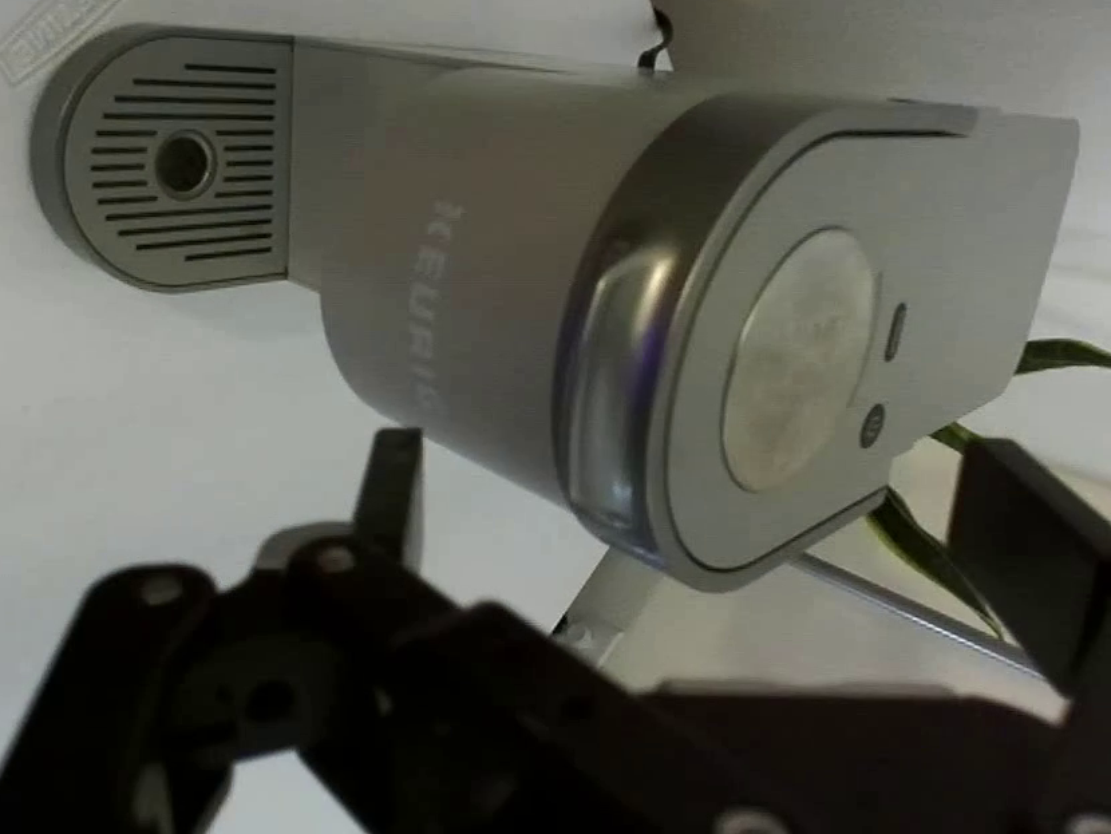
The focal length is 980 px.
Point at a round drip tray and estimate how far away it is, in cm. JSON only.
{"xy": [180, 158], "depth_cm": 42.1}
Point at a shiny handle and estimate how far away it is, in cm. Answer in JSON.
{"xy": [628, 379], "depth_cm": 19.3}
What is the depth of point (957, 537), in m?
0.160
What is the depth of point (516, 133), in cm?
23.5
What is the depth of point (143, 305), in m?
0.452
